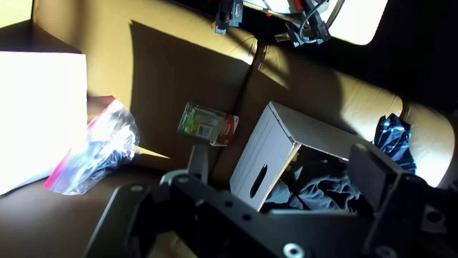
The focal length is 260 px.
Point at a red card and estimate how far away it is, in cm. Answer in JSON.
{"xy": [226, 132], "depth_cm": 81.9}
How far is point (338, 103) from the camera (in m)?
0.855
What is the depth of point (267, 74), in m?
0.793
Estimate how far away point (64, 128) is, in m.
0.656
